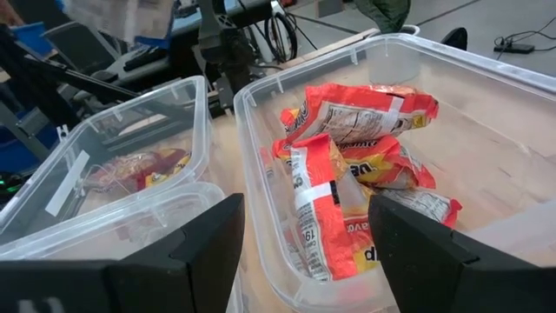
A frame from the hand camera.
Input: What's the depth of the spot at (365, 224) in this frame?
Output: 16.9 centimeters
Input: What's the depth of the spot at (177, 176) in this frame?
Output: 21.4 centimeters
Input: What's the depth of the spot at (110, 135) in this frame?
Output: 41.8 centimeters
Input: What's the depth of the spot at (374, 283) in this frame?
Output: 11.8 centimeters
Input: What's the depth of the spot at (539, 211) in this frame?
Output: 12.1 centimeters
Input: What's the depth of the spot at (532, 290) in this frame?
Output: 4.3 centimeters
